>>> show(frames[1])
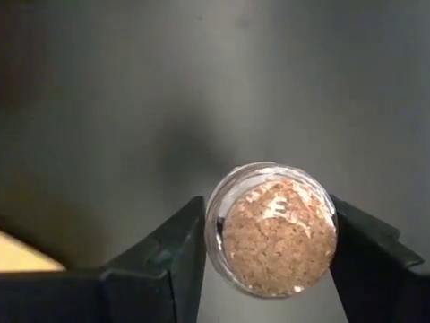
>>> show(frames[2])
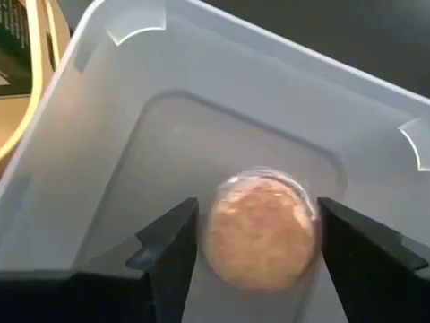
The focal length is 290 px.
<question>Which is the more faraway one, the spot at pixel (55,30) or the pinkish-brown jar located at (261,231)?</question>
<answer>spot at pixel (55,30)</answer>
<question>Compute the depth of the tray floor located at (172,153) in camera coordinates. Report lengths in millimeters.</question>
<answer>152</answer>
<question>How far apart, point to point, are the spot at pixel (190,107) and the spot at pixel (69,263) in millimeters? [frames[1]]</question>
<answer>136</answer>
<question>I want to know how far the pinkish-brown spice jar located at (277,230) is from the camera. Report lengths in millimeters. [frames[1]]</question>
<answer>82</answer>
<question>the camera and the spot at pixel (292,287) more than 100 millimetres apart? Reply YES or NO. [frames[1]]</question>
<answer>NO</answer>
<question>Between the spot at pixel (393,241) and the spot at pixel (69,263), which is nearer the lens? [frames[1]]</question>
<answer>spot at pixel (393,241)</answer>
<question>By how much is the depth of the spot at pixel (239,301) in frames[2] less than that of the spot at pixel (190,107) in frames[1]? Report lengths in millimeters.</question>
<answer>62</answer>
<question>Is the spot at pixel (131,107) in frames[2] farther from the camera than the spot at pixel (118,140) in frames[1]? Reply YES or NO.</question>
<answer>NO</answer>
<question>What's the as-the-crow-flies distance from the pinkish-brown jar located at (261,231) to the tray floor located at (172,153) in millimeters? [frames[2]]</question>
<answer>82</answer>
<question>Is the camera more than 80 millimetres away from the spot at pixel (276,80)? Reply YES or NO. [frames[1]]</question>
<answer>YES</answer>
